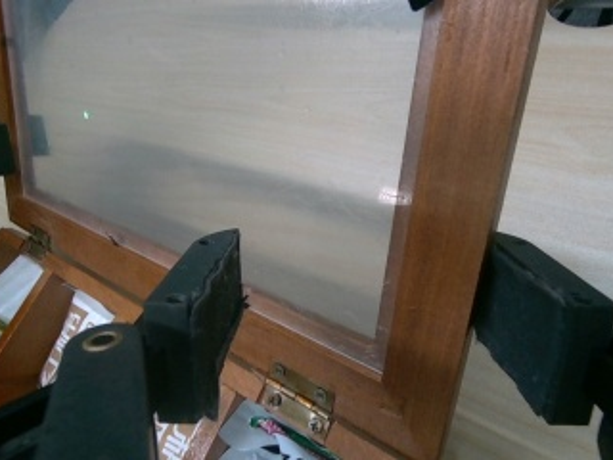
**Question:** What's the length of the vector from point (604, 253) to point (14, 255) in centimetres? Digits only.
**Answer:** 29.0

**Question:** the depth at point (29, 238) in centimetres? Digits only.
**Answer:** 22.7

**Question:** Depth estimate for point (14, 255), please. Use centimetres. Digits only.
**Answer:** 23.8

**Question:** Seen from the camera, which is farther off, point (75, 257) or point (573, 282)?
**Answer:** point (75, 257)

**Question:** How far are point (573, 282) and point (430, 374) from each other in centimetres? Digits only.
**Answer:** 3.2

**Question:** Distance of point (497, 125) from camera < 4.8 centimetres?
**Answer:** no

